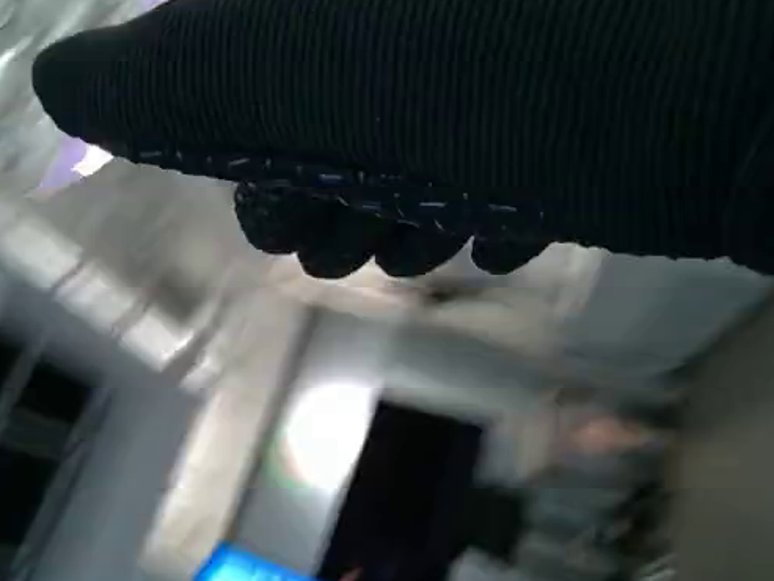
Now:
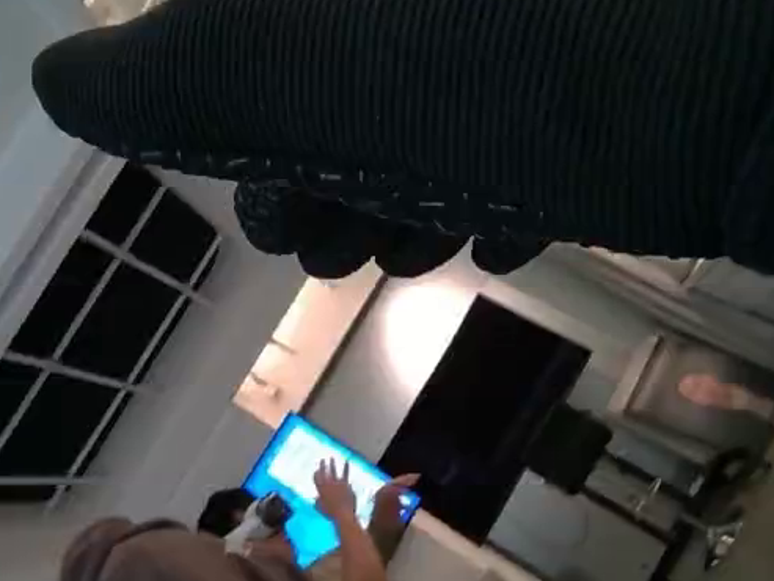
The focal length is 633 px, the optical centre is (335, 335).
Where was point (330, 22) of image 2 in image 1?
on the gripper
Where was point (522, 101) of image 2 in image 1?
on the gripper
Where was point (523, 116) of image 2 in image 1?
on the gripper
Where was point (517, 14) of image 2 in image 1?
on the gripper
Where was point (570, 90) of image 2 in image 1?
on the gripper
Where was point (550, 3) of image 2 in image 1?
on the gripper
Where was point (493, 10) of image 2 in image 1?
on the gripper
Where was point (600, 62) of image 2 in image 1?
on the gripper
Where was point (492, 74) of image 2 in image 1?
on the gripper
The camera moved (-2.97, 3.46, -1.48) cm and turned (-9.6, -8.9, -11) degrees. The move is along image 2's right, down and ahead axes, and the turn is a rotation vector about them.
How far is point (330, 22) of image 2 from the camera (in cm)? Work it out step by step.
In image 1: it moves with the camera, so can't triangulate
Estimated depth ≈ 7.1 cm
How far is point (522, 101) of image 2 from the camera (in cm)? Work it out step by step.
In image 1: it moves with the camera, so can't triangulate
Estimated depth ≈ 6.5 cm
